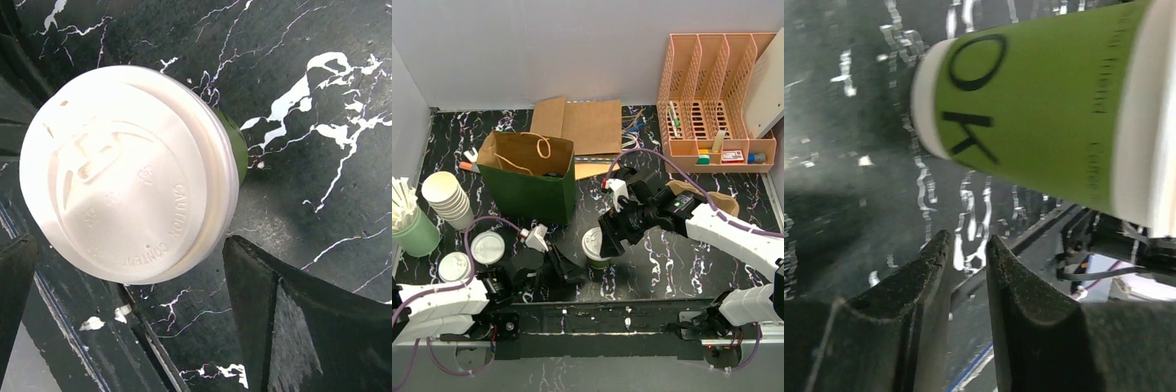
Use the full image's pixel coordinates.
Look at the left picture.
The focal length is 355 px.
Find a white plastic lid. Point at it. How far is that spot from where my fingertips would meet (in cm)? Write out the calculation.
Where the fingertips would meet: at (127, 241), depth ≈ 14.9 cm
White plastic lid: at (126, 196), depth ≈ 13.3 cm
Ahead = object depth − fingertip depth = 13.3 − 14.9 = -1.6 cm
Right of the fingertips ≈ 0.0 cm
Down from the fingertips ≈ -1.9 cm
Distance = √(ahead² + right² + down²) = √((-1.6)² + 0.0² + (-1.9)²) = 2.5 cm
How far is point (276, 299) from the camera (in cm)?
9.2
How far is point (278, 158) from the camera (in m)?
0.219
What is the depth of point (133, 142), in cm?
12.8
